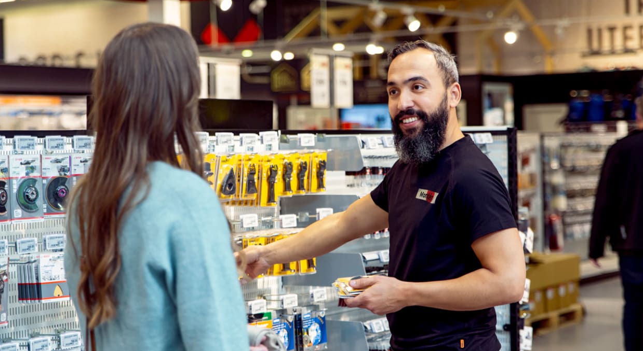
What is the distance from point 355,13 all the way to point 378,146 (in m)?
15.6

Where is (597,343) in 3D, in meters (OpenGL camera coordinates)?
(2.29, -1.39, -7.01)

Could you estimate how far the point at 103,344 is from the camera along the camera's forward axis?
5.20 ft

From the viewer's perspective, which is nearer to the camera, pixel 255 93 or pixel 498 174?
pixel 498 174

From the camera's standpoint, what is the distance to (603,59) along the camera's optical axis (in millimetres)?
16758

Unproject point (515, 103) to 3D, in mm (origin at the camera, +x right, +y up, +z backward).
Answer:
(3612, 1335, -15704)

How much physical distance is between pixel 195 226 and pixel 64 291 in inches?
67.8

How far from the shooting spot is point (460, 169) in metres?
2.30

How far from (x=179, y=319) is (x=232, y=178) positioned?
1.83m

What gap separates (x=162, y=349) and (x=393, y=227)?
1.07 metres

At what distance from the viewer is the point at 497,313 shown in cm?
394

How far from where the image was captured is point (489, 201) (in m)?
2.23

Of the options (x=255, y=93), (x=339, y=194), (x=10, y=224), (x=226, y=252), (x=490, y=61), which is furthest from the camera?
(x=490, y=61)

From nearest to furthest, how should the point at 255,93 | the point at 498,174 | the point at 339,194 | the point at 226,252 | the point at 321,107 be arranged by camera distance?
1. the point at 226,252
2. the point at 498,174
3. the point at 339,194
4. the point at 321,107
5. the point at 255,93

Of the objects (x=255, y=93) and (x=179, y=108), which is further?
(x=255, y=93)

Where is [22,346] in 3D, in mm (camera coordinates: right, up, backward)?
(-1028, -588, -2890)

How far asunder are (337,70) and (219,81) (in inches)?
53.8

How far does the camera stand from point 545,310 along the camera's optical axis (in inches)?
300

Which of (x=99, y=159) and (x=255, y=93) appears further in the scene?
(x=255, y=93)

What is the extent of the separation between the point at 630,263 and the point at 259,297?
280 centimetres

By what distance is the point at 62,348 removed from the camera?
2983mm

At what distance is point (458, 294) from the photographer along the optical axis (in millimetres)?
2195

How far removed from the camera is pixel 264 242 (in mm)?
3352
